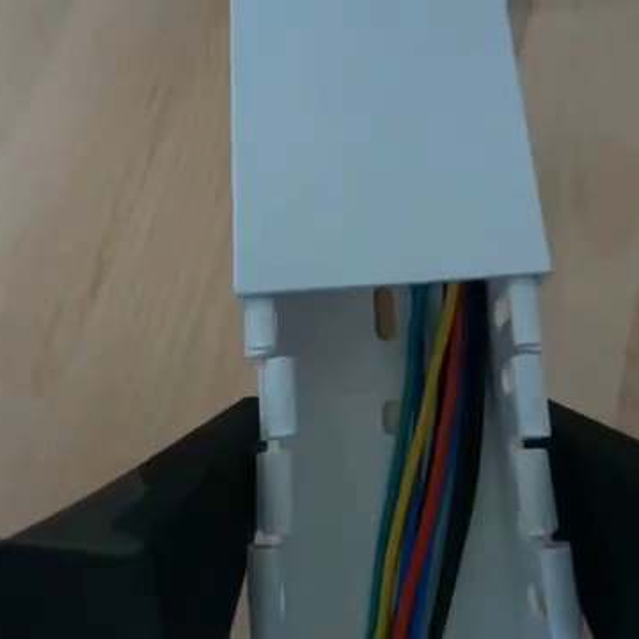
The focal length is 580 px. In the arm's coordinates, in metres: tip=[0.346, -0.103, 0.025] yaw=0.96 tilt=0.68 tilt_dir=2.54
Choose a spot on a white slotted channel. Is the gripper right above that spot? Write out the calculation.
White slotted channel: at (331, 471)
Going straight down, the gripper lands at: (398, 428)
Offset right in the picture ~ -0.014 m
Offset up in the picture ~ -0.008 m
Picture right, in the arm's axes = (cos(yaw), sin(yaw)) = (cos(0.96), sin(0.96)) = (0.574, 0.819)
Picture up, in the arm's axes = (-sin(yaw), cos(yaw)) = (-0.819, 0.574)
Move = offset right * picture right + offset up * picture up = -0.014 * (0.574, 0.819) + (-0.008) * (-0.819, 0.574) = (-0.001, -0.016) m
Goal = tip + move = (0.346, -0.103) + (-0.001, -0.016) = (0.345, -0.119) m
Length of the move = sqrt((-0.001)**2 + (-0.016)**2) = 0.016 m
Lined up (within 0.02 m)? 0.016 < 0.02, so yes
